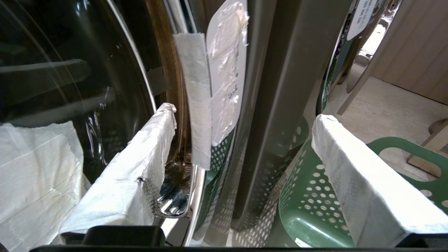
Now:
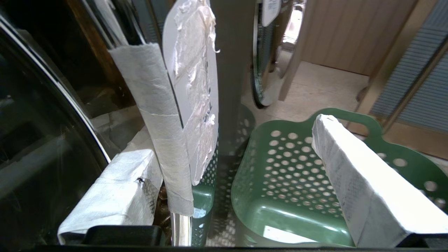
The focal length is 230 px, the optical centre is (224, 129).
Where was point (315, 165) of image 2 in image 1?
hidden
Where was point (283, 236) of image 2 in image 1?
out of view
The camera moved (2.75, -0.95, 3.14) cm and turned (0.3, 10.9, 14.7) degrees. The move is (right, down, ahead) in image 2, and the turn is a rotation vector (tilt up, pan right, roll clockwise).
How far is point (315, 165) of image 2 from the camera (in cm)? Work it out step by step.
Match in image 1: hidden, so can't triangulate
Estimated depth ≈ 50.6 cm
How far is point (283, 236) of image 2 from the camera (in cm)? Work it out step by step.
Match in image 1: out of view, so can't triangulate
Estimated depth ≈ 62.8 cm
